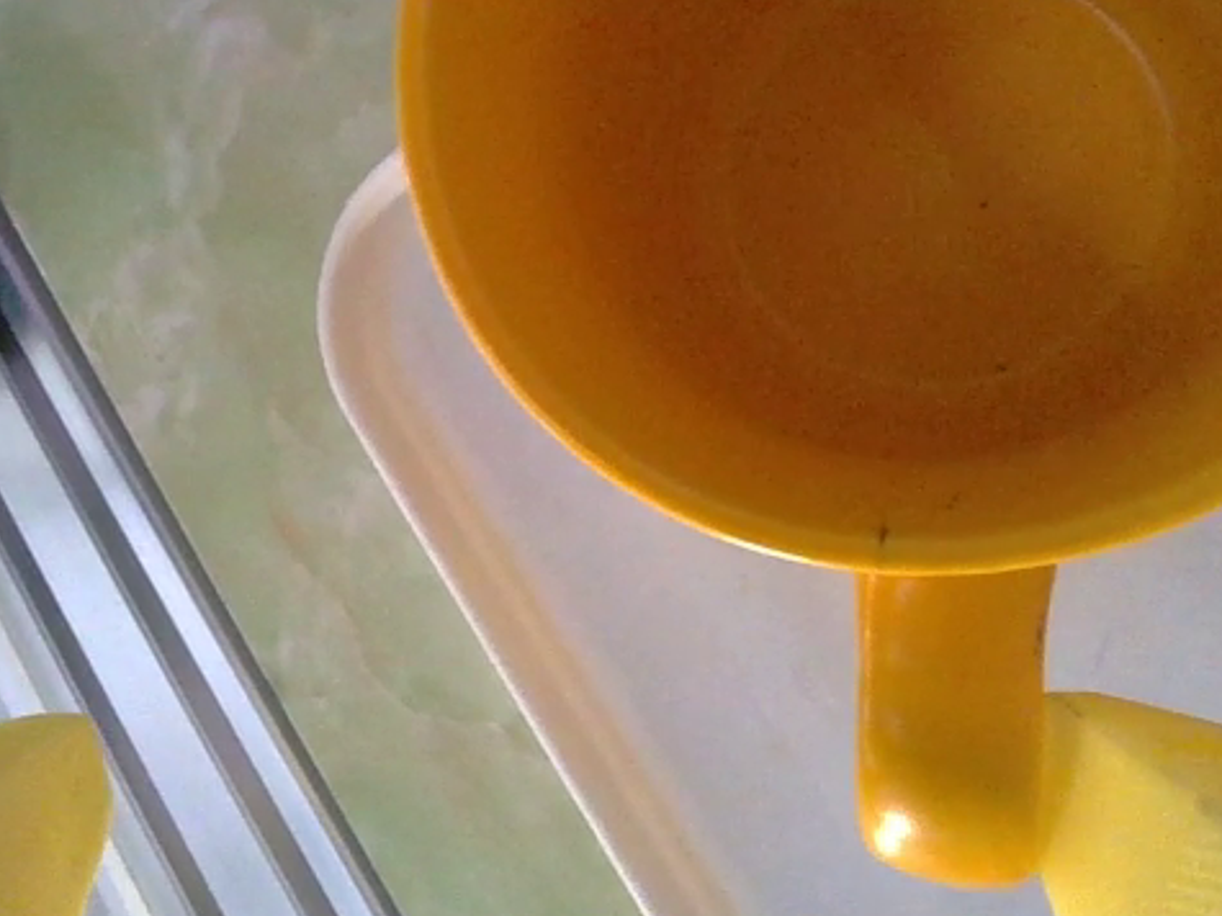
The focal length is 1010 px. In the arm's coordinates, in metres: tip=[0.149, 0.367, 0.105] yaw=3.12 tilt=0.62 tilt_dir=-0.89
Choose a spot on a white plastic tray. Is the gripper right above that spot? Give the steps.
White plastic tray: at (680, 665)
Going straight down, the gripper lands at: (772, 580)
Offset right in the picture ≈ -0.018 m
Offset up in the picture ≈ -0.016 m
Picture right, in the arm's axes = (cos(yaw), sin(yaw)) = (cos(3.12), sin(3.12)) = (-1.000, 0.022)
Picture up, in the arm's axes = (-sin(yaw), cos(yaw)) = (-0.022, -1.000)
Move = offset right × picture right + offset up × picture up = -0.018 × (-1.000, 0.022) + (-0.016) × (-0.022, -1.000) = (0.018, 0.016) m
New position = tip + move = (0.149, 0.367) + (0.018, 0.016) = (0.167, 0.383) m
Distance to move = √(0.018² + 0.016²) = 0.024 m
Lined up (within 0.02 m)? 0.024 ≥ 0.02, so no
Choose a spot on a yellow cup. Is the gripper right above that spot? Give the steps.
Yellow cup: at (881, 99)
Going straight down, the gripper lands at: (772, 580)
Offset right in the picture ≈ 0.022 m
Offset up in the picture ≈ 0.076 m
Picture right, in the arm's axes = (cos(yaw), sin(yaw)) = (cos(3.12), sin(3.12)) = (-1.000, 0.022)
Picture up, in the arm's axes = (-sin(yaw), cos(yaw)) = (-0.022, -1.000)
Move = offset right × picture right + offset up × picture up = 0.022 × (-1.000, 0.022) + 0.076 × (-0.022, -1.000) = (-0.024, -0.076) m
New position = tip + move = (0.149, 0.367) + (-0.024, -0.076) = (0.125, 0.291) m
Distance to move = √((-0.024)² + (-0.076)²) = 0.080 m
Lined up (within 0.02 m)? 0.080 ≥ 0.02, so no
